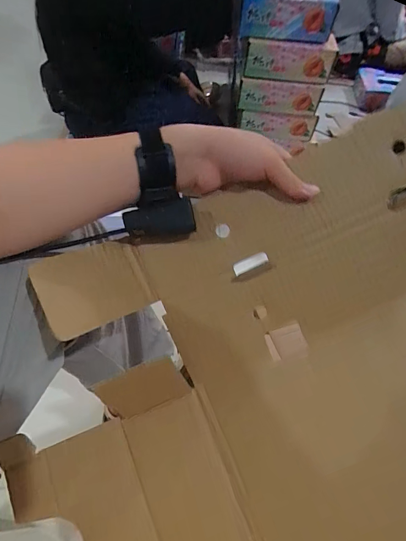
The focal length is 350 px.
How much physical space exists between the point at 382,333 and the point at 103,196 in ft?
1.07

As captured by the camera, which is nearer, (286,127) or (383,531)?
(383,531)

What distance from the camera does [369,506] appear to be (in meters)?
0.35

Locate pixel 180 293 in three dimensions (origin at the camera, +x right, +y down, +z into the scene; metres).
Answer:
(-0.024, 0.026, 0.380)

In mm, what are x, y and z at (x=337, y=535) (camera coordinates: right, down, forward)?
(135, 266, 348)

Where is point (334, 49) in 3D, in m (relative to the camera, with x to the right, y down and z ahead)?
(0.407, -0.686, 1.077)

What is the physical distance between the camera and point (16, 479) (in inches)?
14.46

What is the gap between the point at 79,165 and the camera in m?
0.33

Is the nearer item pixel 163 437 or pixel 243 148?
pixel 243 148

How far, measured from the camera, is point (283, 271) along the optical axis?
1.223 feet

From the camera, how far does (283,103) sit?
3.741 ft

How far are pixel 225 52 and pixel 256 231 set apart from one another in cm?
219.1

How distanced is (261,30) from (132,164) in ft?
3.18

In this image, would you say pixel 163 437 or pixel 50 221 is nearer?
pixel 50 221

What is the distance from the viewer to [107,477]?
378 millimetres

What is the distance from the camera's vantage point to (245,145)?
13.58 inches

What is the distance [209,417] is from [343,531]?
171mm

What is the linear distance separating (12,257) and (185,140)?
206mm

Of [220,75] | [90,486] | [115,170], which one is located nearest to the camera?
[115,170]

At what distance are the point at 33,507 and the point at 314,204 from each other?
1.430ft

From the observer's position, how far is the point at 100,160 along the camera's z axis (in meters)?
0.33

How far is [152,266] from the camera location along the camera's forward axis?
0.38 m

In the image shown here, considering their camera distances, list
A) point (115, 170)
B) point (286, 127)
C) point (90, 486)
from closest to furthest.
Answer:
point (115, 170)
point (90, 486)
point (286, 127)
